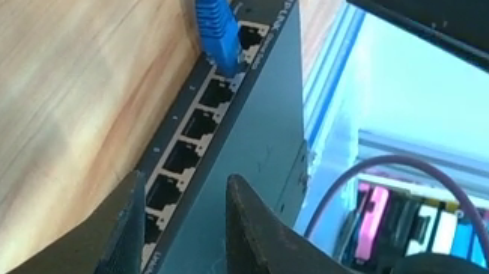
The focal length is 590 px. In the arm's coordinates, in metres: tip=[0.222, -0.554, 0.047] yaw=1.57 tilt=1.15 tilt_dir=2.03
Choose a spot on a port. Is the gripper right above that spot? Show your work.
Port: at (202, 124)
Where the gripper would land: (70, 158)
Error right in the image ≈ 0.057 m
Error up in the image ≈ -0.012 m, after correcting for the viewing angle (in raw pixels, the point is above the landing spot)
Image right, in the arm's axes = (cos(yaw), sin(yaw)) = (cos(1.57), sin(1.57)) = (0.001, 1.000)
Image up, in the arm's axes = (-sin(yaw), cos(yaw)) = (-1.000, 0.001)
Move = error right · image right + error up · image up = 0.057 · (0.001, 1.000) + (-0.012) · (-1.000, 0.001) = (0.012, 0.057) m
New position = tip + move = (0.222, -0.554) + (0.012, 0.057) = (0.234, -0.497) m
Length of the move = √(0.012² + 0.057²) = 0.058 m
Lined up (within 0.02 m)? 0.058 ≥ 0.02, so no
